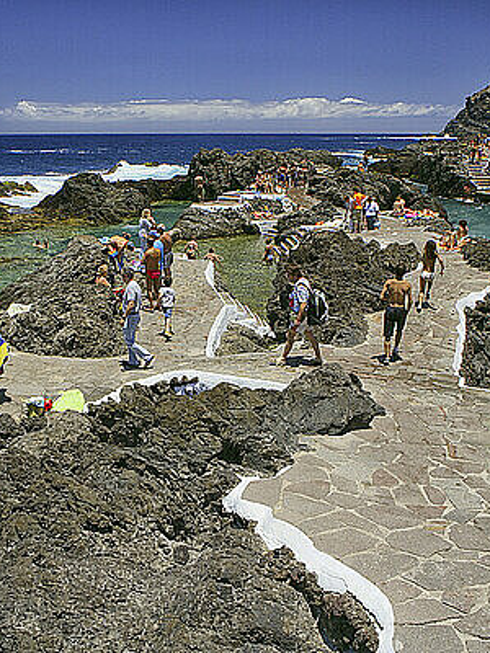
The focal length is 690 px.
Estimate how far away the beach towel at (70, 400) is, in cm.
842.2
